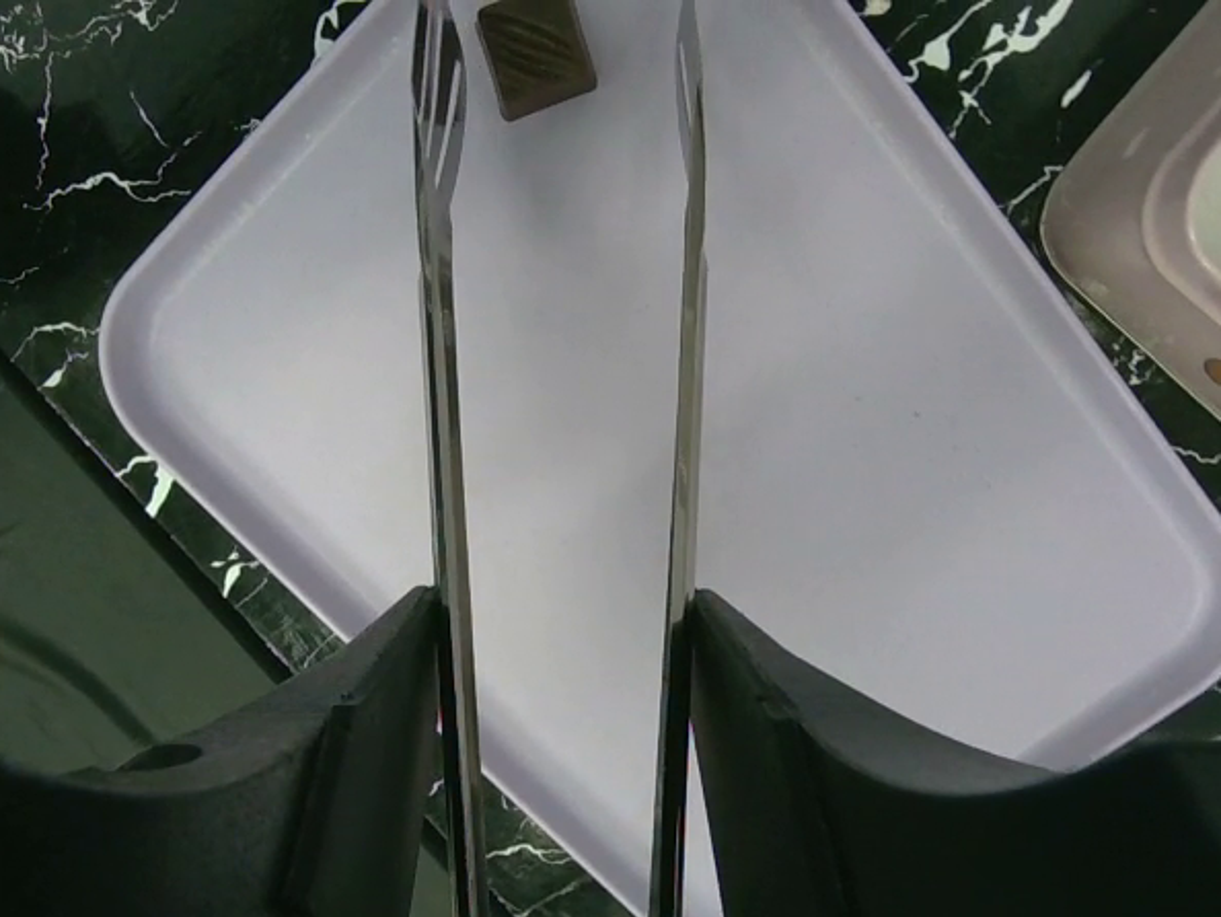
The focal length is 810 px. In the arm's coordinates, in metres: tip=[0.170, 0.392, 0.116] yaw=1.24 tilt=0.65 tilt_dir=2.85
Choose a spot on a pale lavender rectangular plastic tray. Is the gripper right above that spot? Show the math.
Pale lavender rectangular plastic tray: pixel (829, 453)
Spot straight below the gripper: (575, 494)
Gap right in the image ≈ 0.076 m
Gap up in the image ≈ 0.012 m
Image right, in the arm's axes = (cos(yaw), sin(yaw)) = (cos(1.24), sin(1.24)) = (0.325, 0.946)
Image up, in the arm's axes = (-sin(yaw), cos(yaw)) = (-0.946, 0.325)
Move = gap right · image right + gap up · image up = 0.076 · (0.325, 0.946) + 0.012 · (-0.946, 0.325) = (0.013, 0.076) m
Target = tip + move = (0.170, 0.392) + (0.013, 0.076) = (0.183, 0.468) m
Length of the move = √(0.013² + 0.076²) = 0.077 m
Lined up (within 0.02 m)? 0.077 ≥ 0.02, so no
